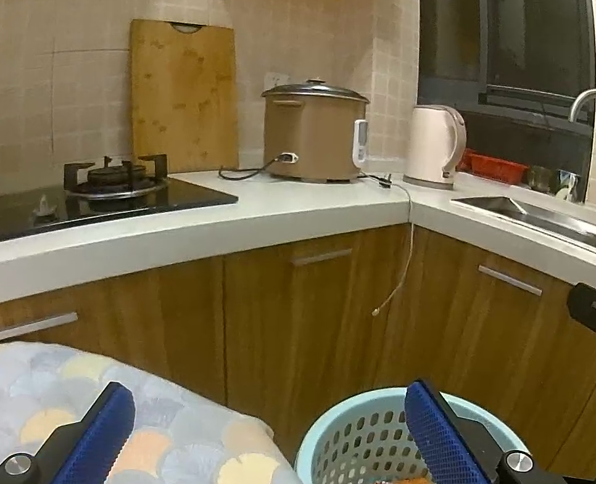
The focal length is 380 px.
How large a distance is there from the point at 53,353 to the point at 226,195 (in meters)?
0.385

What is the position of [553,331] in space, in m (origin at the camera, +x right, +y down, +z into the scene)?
(0.485, 0.151, 0.582)

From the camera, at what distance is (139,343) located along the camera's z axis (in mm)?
494

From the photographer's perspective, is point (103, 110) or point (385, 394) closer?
point (385, 394)

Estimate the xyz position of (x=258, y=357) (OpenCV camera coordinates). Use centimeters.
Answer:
(-7.1, 20.8, 66.0)

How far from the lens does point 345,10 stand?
121.7 centimetres

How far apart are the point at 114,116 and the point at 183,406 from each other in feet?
2.773

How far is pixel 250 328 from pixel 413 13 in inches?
51.88

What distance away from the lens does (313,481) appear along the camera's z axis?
0.314m

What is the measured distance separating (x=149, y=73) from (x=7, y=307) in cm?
74.9

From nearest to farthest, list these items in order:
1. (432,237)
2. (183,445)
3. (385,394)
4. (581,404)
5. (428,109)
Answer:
(183,445)
(385,394)
(581,404)
(432,237)
(428,109)

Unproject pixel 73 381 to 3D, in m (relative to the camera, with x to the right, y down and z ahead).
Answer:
(-0.226, 0.136, 0.315)

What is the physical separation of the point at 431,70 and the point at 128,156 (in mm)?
1180

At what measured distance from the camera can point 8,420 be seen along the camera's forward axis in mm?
244

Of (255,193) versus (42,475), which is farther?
(255,193)

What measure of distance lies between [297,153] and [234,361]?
50.4 centimetres

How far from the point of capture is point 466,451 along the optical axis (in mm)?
76

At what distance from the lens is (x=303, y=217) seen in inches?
24.38

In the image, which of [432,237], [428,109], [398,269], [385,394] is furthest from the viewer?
[428,109]

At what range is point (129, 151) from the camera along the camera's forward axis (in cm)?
94.1

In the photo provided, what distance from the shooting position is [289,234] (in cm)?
60.9

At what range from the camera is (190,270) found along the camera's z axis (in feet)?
1.713

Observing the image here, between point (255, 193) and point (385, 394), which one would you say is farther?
point (255, 193)
